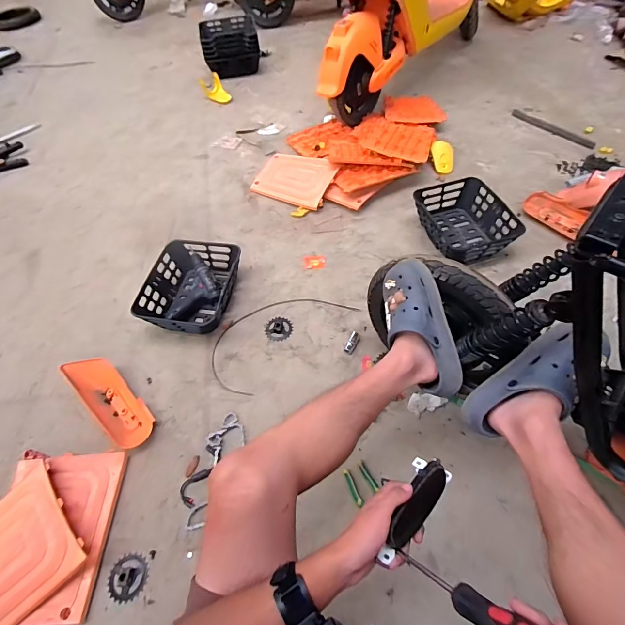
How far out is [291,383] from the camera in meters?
1.009

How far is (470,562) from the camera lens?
2.447 feet

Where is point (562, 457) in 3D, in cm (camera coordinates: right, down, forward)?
(36.5, 21.1, 52.0)

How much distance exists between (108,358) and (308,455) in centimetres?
85.5

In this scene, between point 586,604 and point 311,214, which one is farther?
point 311,214

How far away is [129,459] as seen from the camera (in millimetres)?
909

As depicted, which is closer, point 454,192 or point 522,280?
point 522,280

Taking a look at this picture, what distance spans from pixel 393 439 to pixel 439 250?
0.678 m

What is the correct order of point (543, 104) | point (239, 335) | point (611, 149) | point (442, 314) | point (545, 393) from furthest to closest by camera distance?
point (543, 104), point (611, 149), point (239, 335), point (442, 314), point (545, 393)

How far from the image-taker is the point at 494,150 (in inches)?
62.32

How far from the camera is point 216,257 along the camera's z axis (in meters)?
1.233

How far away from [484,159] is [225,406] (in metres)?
1.474

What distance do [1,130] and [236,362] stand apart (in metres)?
2.057

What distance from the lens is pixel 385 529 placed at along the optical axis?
41.7 cm

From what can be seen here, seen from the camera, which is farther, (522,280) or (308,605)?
(522,280)

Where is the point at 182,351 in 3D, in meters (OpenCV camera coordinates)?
(-0.402, 0.119, 1.101)

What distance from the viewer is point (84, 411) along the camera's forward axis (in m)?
0.980

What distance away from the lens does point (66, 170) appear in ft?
5.509

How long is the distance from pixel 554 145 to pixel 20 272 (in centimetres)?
225.9

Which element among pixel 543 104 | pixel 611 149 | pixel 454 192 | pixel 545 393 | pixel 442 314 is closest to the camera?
pixel 545 393

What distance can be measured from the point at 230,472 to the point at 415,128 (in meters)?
1.639

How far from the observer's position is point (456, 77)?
195.4cm

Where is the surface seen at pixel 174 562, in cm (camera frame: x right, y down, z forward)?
(-30.8, 55.7, 79.4)
